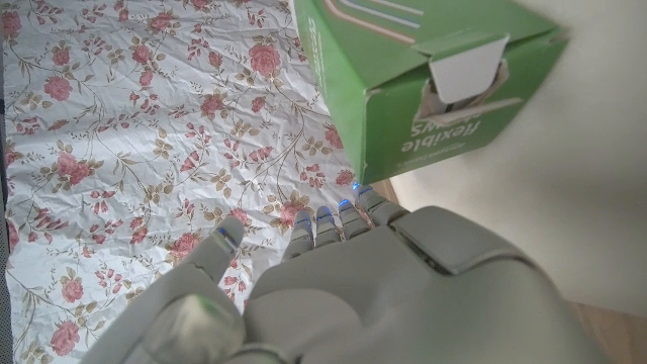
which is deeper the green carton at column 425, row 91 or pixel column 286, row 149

Pixel column 286, row 149 lies farther out.

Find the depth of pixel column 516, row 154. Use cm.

9.4 centimetres from the camera.

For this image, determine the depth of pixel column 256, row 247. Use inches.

19.3 inches, roughly.

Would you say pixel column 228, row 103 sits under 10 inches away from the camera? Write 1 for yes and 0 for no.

0

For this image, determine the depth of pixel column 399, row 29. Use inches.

Somewhere near 3.2 inches.

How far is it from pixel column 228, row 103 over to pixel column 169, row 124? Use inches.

It's about 5.9 inches.

